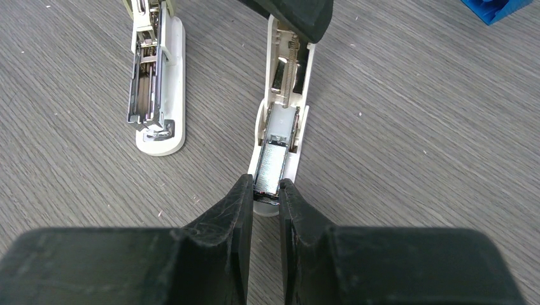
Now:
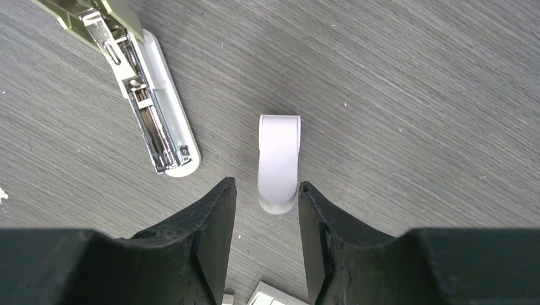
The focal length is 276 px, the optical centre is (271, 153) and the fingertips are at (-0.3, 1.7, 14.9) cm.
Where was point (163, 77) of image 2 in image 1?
[177, 54]
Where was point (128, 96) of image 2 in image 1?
[135, 51]
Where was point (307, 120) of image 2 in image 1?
[315, 123]
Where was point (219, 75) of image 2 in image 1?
[232, 68]
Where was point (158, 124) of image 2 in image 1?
[152, 88]
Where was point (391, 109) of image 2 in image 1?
[413, 127]
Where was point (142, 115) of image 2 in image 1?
[140, 80]
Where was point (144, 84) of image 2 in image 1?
[156, 43]
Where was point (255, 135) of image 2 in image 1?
[252, 129]
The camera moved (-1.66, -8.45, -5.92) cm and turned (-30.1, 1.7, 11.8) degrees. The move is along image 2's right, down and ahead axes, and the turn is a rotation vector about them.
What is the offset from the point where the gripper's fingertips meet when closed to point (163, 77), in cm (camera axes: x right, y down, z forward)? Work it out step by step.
Match in image 1: (177, 54)
Lens distortion: small
Corrected for the turn = (177, 54) rotated by (30.1, -1.7, -11.8) degrees = (80, -137)
Shift in y = -137 - 77 = -214 px
Pixels from centre = -137 - 153 = -290 px
Depth = (focal length * move down - pixels from centre * move ahead) / shift = (276 * (-8.45) - (-290) * (-5.92)) / (-214) = (-2332.2 - 1716.8) / (-214) = -4049 / (-214) = 18.9 cm
Right of the camera = (x - centre x) * depth / focal length = (163 - 271) * 18.9 / 276 = -7.4 cm
Down from the camera = (y - centre y) * depth / focal length = (77 - 153) * 18.9 / 276 = -5.2 cm
Offset = (right, down, depth) - fingertips = (-7.4, -5.2, 18.9) - (-0.3, 1.7, 14.9) = (-7.1, -6.9, 4.0) cm
Would the fingertips close on that exact spot? no
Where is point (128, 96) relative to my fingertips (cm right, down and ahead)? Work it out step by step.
Match in image 1: (135, 51)
Lens distortion: small
Corrected for the turn = (135, 51) rotated by (30.1, -1.7, -11.8) degrees = (19, -129)
Shift in y = -129 - 96 = -225 px
Pixels from centre = -129 - 153 = -282 px
Depth = (focal length * move down - pixels from centre * move ahead) / shift = (276 * (-8.45) - (-282) * (-5.92)) / (-225) = (-2332.2 - 1669.44) / (-225) = -4001.64 / (-225) = 17.8 cm
Right of the camera = (x - centre x) * depth / focal length = (128 - 271) * 17.8 / 276 = -9.2 cm
Down from the camera = (y - centre y) * depth / focal length = (96 - 153) * 17.8 / 276 = -3.7 cm
Offset = (right, down, depth) - fingertips = (-9.2, -3.7, 17.8) - (-0.3, 1.7, 14.9) = (-8.9, -5.4, 2.9) cm
Would the fingertips close on that exact spot? no
